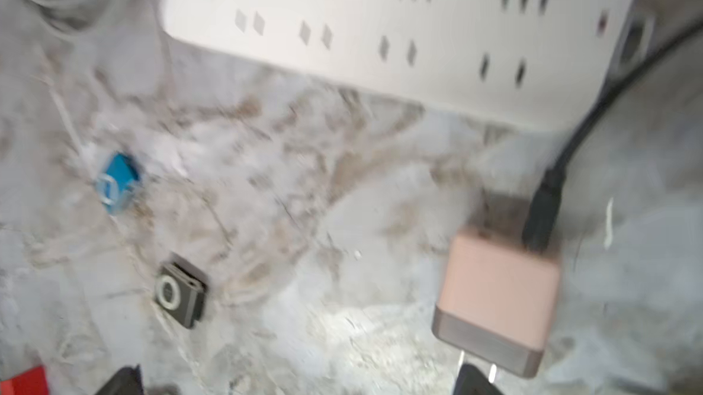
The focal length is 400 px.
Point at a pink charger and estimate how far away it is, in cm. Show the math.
Position in the image: (497, 302)
Edge pixels: (479, 357), (513, 244)
Size in the image = √((513 - 479)² + (357 - 244)²) = 118 px
Physical size ≈ 4.5 cm
Distance from the camera = focal length × physical size / size in the image = 400 × 4.5 / 118 = 15.3 cm
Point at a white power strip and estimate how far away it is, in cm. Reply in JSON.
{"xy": [457, 4], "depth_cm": 16.2}
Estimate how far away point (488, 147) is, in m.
0.182
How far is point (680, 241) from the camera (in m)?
0.149
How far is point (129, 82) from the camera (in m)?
0.318
